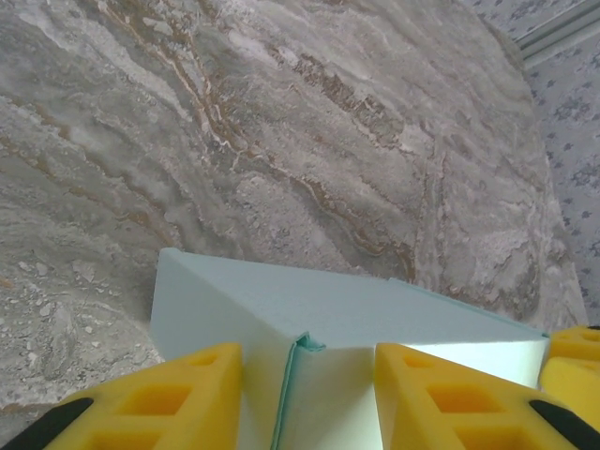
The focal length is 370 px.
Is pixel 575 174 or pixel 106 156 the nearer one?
pixel 106 156

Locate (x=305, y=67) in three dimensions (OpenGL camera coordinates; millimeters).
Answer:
(0, 119, -277)

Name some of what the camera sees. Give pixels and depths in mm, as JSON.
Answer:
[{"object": "box", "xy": [356, 309], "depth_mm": 129}]

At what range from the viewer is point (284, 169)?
0.800 ft

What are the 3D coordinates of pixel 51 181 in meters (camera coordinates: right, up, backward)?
(-0.112, 0.020, -0.161)

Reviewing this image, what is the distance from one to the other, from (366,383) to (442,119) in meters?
0.360

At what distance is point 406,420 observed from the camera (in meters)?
0.066

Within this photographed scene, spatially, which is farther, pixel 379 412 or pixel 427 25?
pixel 427 25

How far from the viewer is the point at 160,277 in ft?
0.537

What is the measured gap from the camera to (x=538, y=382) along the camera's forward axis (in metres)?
0.166

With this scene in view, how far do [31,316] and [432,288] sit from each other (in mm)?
277

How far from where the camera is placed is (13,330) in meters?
0.143

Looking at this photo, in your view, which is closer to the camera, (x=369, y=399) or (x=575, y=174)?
(x=369, y=399)

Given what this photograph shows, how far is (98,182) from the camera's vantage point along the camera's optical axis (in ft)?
0.568

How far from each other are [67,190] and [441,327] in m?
0.168

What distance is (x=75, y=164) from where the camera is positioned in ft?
0.554

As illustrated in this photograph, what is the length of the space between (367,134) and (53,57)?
0.217 meters

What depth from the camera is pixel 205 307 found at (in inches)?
4.72
